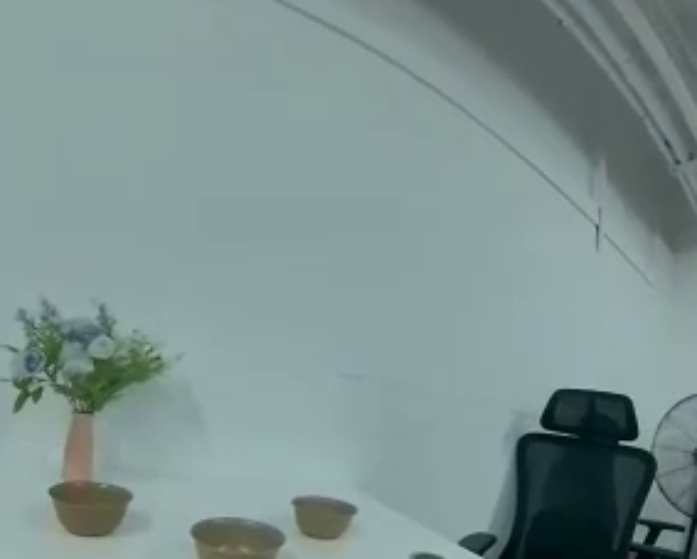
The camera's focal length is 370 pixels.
does the point at (210, 291) exceed 7 ft in distance from the camera
=> No
Tell me how far into the scene the point at (479, 442) sits, measured from the camera.
=> 3.8 ft
Which one is more distant from the lens: the point at (589, 126) or the point at (363, 286)?
=> The point at (589, 126)
Straight-line distance, the point at (671, 355) to the point at (210, 291)?
=> 9.7 ft
